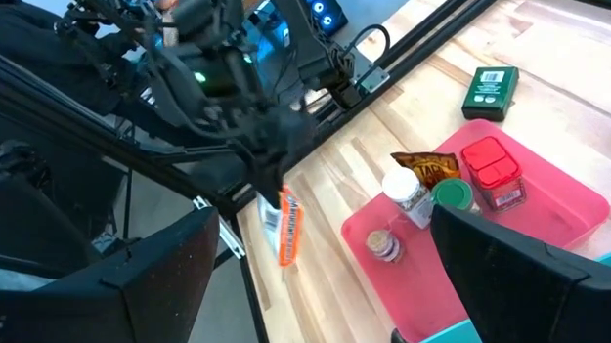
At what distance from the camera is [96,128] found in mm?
494

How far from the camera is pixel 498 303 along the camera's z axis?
78 mm

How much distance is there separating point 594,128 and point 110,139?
697mm

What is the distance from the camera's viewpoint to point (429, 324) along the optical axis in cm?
40.9

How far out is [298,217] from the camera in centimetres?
47.2

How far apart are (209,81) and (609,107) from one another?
0.497 m

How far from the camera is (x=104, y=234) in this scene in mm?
2986

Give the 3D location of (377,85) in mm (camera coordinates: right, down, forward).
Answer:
(144, -171, 634)

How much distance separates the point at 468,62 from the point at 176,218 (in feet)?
7.589

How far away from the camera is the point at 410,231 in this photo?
481mm

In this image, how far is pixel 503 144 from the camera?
40.0cm

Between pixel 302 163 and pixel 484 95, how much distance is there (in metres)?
0.357

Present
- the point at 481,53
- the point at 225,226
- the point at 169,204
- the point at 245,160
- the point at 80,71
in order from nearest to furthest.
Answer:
the point at 245,160, the point at 481,53, the point at 225,226, the point at 80,71, the point at 169,204

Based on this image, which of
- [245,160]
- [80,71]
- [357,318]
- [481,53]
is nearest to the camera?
[245,160]

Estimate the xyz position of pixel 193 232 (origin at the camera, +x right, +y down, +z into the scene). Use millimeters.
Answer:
(-30, 16, 85)

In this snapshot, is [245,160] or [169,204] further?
[169,204]

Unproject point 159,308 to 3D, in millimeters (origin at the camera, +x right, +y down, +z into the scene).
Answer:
(-32, 30, 70)

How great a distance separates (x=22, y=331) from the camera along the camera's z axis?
3.9cm

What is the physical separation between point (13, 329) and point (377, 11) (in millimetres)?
2637

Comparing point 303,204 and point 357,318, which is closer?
point 357,318

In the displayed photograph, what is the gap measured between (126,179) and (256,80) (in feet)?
11.459

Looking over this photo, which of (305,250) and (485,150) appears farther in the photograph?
(305,250)

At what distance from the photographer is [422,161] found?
16.20 inches
